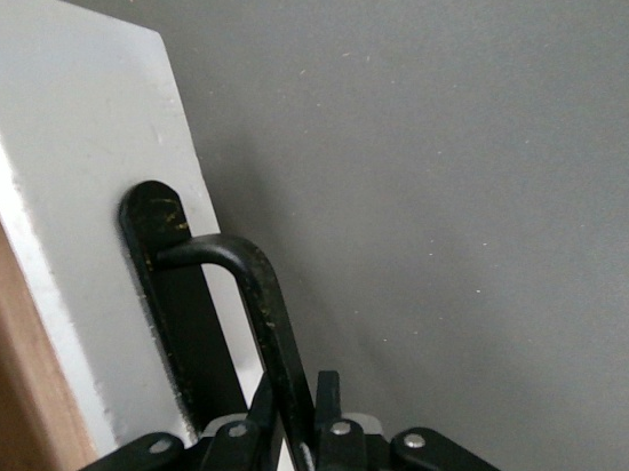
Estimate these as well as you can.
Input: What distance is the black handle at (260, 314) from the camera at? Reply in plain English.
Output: 12.9cm from the camera.
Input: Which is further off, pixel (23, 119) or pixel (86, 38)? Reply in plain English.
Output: Farther: pixel (86, 38)
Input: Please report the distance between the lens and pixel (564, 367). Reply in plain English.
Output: 28.4cm.
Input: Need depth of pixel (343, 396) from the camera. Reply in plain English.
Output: It's 32.6cm away.
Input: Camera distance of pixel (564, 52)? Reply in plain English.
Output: 24.4cm from the camera.
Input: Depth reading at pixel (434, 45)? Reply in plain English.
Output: 25.9cm from the camera.
